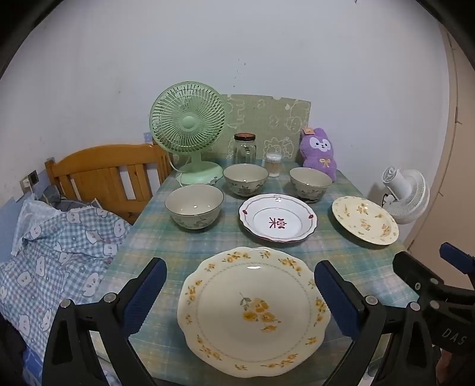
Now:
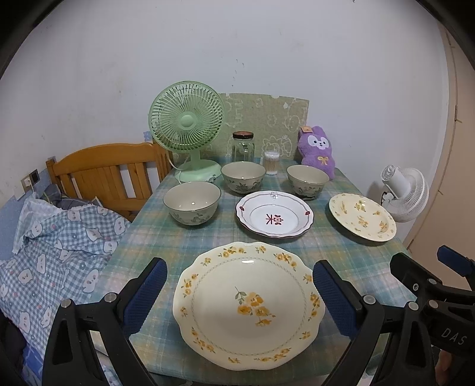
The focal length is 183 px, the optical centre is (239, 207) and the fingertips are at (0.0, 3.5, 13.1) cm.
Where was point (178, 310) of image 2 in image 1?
[182, 318]
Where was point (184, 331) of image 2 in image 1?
[190, 339]
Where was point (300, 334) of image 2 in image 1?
[306, 340]
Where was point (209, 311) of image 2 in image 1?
[214, 317]
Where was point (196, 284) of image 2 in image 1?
[200, 290]
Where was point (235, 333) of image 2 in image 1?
[241, 340]
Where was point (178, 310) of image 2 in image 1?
[183, 317]
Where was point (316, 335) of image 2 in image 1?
[322, 340]
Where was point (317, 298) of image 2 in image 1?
[323, 303]
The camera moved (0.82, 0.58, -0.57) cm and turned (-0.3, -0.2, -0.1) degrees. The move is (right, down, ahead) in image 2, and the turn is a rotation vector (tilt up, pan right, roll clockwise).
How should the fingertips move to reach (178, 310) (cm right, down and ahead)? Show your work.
Match in image 1: (182, 318)
Lens distortion: too large to triangulate
Depth ≈ 20.8 cm
Right of the camera ≈ -8.2 cm
Down from the camera ≈ 14.0 cm
Offset = (right, down, depth) − fingertips = (-8.2, 14.0, 20.8) − (0.0, 3.5, 13.1) = (-8.2, 10.5, 7.7) cm
Between the fingers? no
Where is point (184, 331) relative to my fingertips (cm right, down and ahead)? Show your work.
Match in image 1: (190, 339)
Lens distortion: too large to triangulate
Depth ≈ 18.4 cm
Right of the camera ≈ -6.9 cm
Down from the camera ≈ 15.6 cm
Offset = (right, down, depth) − fingertips = (-6.9, 15.6, 18.4) − (0.0, 3.5, 13.1) = (-6.9, 12.1, 5.3) cm
Between the fingers? no
